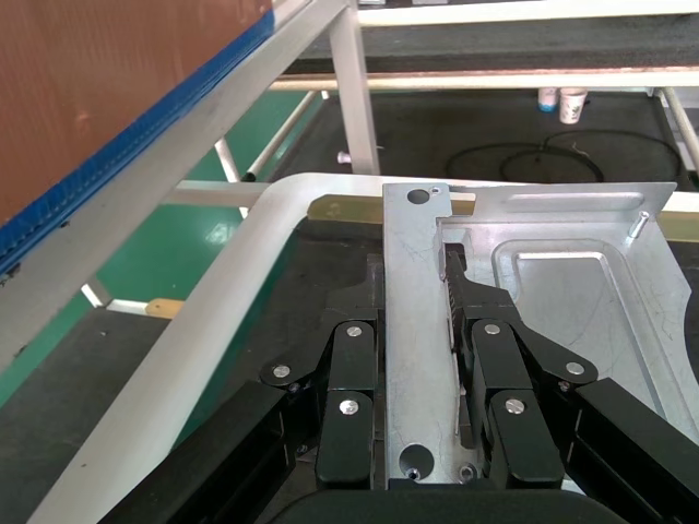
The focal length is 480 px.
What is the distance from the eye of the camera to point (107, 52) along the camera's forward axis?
0.15 meters

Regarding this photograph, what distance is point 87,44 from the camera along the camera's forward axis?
14.2cm

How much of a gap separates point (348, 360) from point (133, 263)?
1.24 meters

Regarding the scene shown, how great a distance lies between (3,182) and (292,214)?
1.381 ft

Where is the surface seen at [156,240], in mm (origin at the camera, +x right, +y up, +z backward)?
(-493, 55, -1264)

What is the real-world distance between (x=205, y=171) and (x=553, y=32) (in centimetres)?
90.7

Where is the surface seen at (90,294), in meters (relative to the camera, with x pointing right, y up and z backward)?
(-0.568, -0.071, -1.086)

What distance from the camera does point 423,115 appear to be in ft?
4.76

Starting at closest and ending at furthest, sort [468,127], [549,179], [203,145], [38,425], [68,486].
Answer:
[203,145] → [68,486] → [38,425] → [549,179] → [468,127]

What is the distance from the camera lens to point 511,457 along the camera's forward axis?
81mm

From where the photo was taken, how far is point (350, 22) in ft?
1.67

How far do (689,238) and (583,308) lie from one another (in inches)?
10.57

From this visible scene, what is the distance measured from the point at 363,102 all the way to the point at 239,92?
0.28 meters

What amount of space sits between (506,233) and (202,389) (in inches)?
11.23

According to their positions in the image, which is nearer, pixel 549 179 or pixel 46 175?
pixel 46 175

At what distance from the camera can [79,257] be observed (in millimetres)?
214

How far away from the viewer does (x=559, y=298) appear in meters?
0.18

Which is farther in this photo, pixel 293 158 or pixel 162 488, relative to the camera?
pixel 293 158

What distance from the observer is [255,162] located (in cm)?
130.6

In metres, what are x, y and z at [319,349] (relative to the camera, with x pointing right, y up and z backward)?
(-0.007, -0.022, -0.118)

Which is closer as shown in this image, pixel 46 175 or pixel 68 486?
pixel 46 175

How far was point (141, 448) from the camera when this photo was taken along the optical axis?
0.36m

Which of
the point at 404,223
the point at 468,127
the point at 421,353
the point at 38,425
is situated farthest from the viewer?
the point at 468,127
